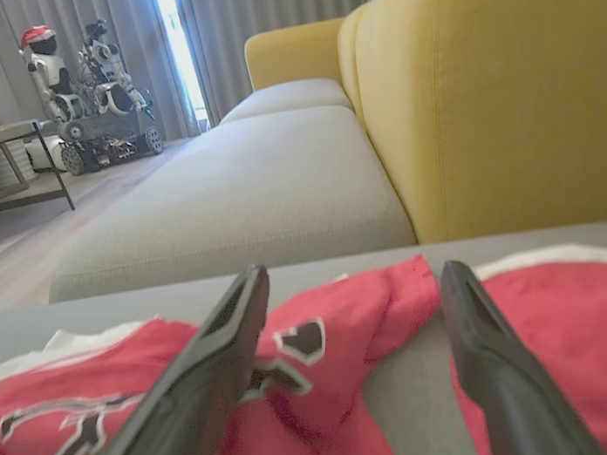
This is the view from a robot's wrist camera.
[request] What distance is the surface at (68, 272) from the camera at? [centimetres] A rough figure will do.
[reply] Estimated at 66 centimetres.
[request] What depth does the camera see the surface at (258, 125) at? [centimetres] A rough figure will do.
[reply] It's 137 centimetres away.
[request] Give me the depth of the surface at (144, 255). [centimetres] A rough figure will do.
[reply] Roughly 65 centimetres.
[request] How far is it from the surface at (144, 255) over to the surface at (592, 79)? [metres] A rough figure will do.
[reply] It's about 0.62 metres.
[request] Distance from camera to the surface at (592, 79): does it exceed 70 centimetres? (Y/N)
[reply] N.
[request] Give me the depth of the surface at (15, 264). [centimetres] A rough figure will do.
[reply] Depth: 176 centimetres.
